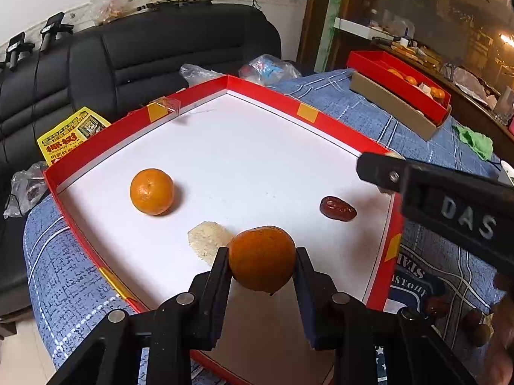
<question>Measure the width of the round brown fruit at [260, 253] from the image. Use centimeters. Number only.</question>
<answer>3.1</answer>
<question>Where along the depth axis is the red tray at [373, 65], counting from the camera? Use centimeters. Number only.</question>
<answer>37.3</answer>
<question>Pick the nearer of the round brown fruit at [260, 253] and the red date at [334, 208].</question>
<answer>round brown fruit</answer>
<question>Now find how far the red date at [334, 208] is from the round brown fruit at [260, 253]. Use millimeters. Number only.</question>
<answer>101</answer>
